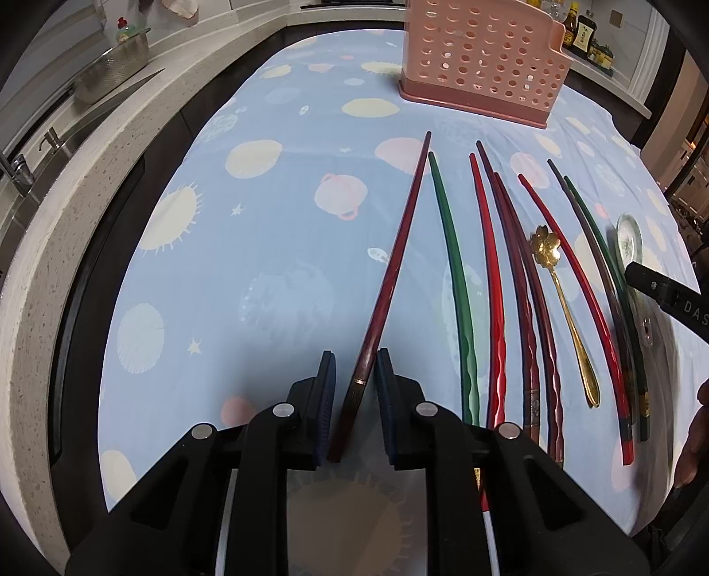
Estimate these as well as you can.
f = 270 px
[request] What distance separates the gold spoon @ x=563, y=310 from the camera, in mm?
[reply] 133 mm
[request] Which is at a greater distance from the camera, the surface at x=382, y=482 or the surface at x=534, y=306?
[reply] the surface at x=534, y=306
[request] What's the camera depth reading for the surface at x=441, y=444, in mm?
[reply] 60 mm
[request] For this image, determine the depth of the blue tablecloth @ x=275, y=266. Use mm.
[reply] 150 mm
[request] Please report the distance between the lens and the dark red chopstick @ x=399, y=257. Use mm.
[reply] 150 mm
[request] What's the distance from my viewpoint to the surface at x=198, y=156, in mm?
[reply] 204 mm
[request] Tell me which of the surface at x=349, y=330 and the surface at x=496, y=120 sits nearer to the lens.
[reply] the surface at x=349, y=330
